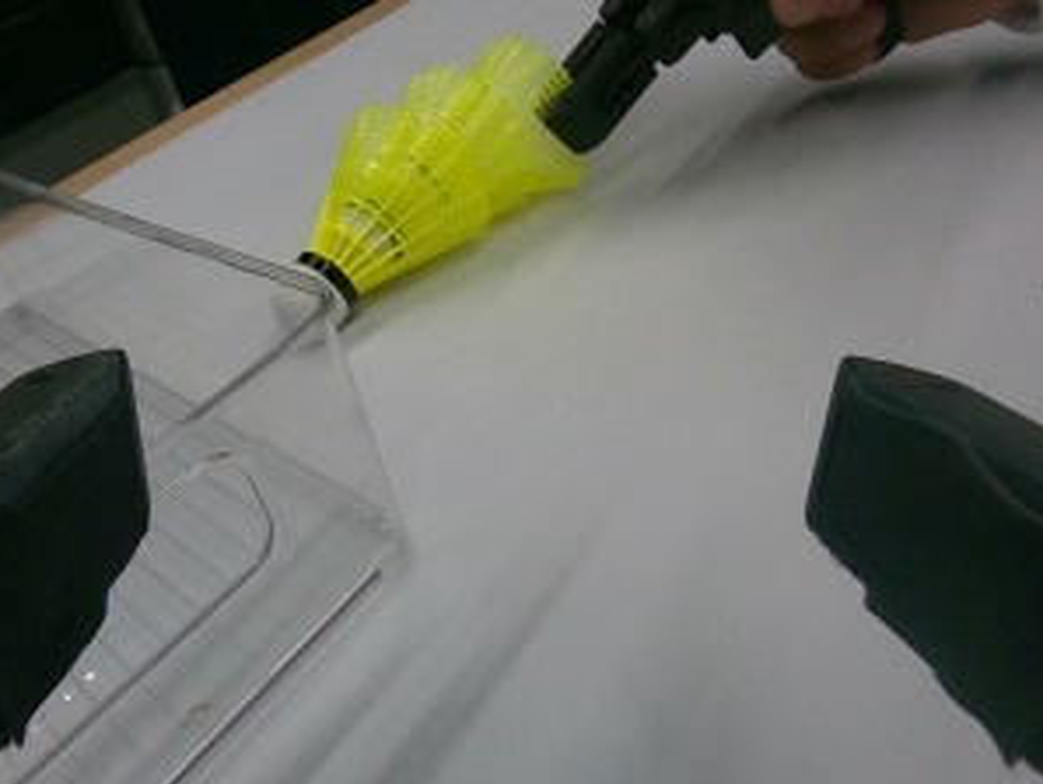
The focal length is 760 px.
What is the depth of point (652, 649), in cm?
16.4
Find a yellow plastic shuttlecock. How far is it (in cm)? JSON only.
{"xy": [453, 155], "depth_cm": 27.1}
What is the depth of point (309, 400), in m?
0.15
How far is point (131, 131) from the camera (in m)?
1.78
